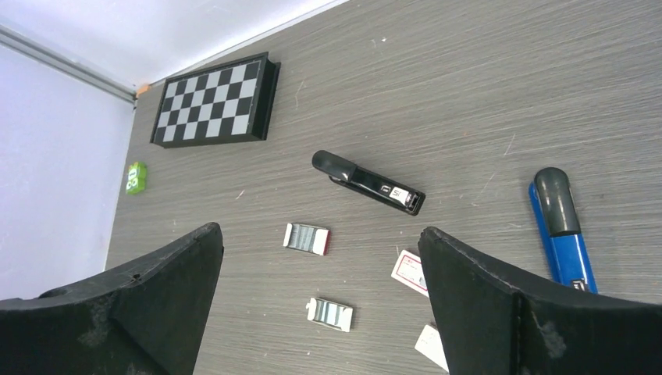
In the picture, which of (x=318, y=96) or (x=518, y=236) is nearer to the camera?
(x=518, y=236)

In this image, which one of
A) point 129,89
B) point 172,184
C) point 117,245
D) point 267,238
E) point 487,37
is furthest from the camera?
point 129,89

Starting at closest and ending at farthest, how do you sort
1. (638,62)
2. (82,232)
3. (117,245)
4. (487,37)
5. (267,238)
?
(638,62) < (487,37) < (267,238) < (117,245) < (82,232)

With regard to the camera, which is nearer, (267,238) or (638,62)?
(638,62)

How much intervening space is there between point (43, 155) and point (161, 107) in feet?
1.00

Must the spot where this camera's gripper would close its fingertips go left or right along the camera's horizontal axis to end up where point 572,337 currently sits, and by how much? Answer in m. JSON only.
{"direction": "right", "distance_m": 0.045}

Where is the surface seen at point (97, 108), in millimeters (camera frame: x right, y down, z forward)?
(-608, -220, 888)

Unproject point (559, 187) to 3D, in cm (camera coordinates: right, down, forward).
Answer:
(21.2, -0.4, 30.5)

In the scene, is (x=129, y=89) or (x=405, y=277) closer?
(x=405, y=277)

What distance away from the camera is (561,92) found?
0.38m

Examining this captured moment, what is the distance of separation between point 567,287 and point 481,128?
0.38m

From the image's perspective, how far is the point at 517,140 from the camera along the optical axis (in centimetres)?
39.3

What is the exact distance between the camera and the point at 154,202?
746 mm

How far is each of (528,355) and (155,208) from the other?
31.02 inches

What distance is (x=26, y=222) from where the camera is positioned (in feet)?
2.42

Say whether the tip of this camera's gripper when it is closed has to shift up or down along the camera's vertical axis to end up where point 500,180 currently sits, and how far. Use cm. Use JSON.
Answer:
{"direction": "up", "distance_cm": 3.2}

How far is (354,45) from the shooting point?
0.56m

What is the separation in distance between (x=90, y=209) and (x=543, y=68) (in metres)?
0.99

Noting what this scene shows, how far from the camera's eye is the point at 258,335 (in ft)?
1.69

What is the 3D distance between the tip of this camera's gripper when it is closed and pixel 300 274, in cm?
37.0

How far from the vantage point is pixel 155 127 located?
0.75m

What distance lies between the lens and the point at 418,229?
0.43 metres

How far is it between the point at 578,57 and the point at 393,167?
24.5 cm

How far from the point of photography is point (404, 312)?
412 mm

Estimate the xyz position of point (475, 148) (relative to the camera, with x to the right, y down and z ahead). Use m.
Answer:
(0.184, -0.054, 0.416)

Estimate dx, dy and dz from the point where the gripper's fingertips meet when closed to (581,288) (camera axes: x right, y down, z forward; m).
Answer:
(0.227, 0.068, 0.145)

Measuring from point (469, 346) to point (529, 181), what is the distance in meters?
0.34
